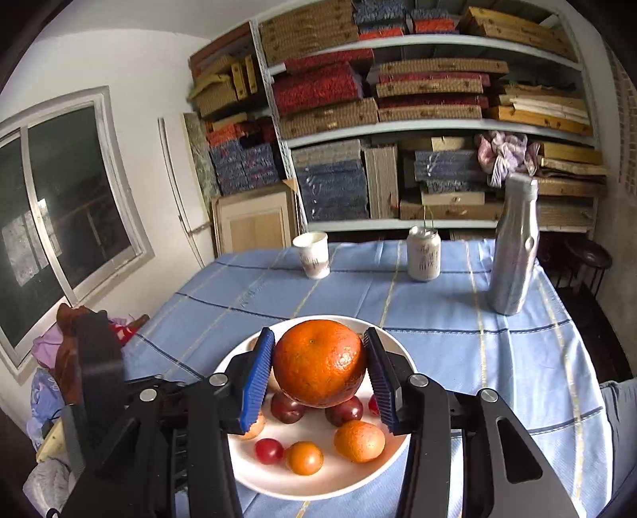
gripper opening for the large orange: 4.2 centimetres
